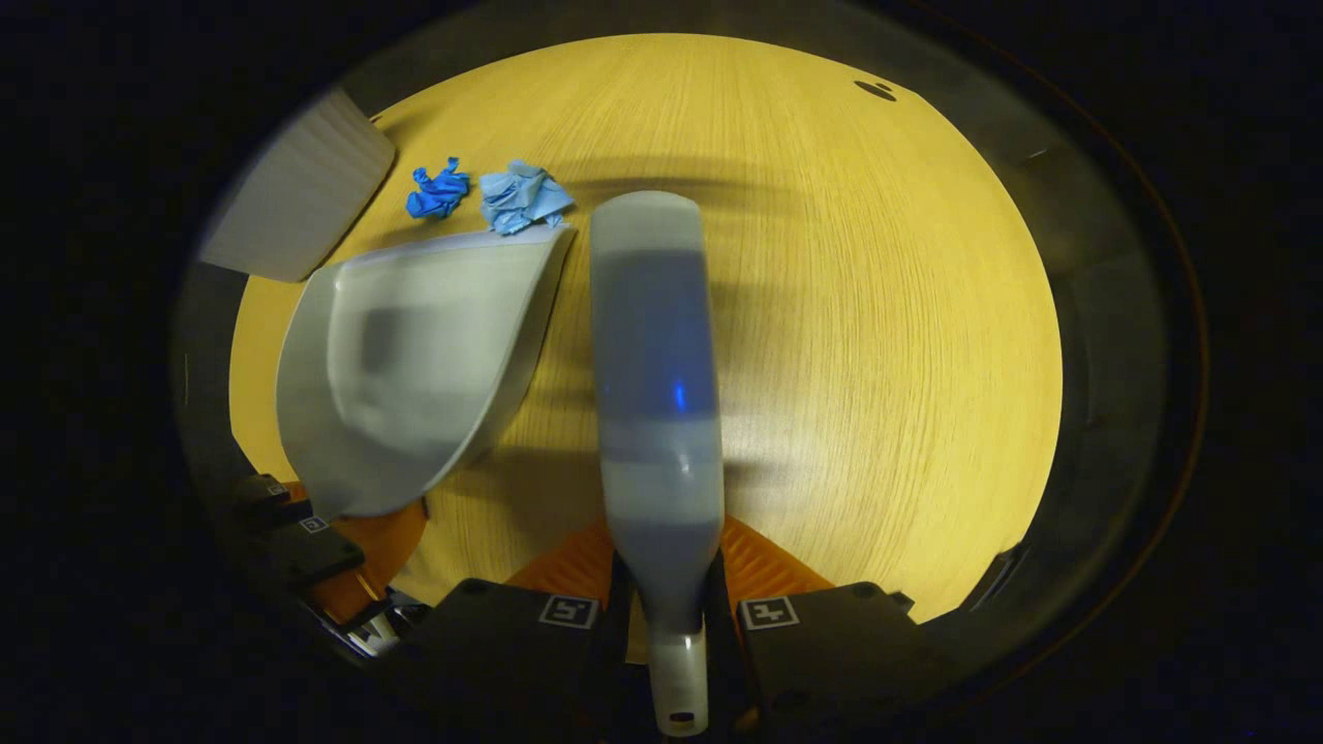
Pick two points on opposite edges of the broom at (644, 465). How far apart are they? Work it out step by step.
True span ≈ 3.4 cm
Edge pixels: (600, 468), (722, 460)
Apparent span = sqrt((722 - 600)^2 + (468 - 460)^2) = 122 px
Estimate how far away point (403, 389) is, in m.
0.15
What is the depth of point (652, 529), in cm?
8.5
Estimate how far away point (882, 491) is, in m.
0.14
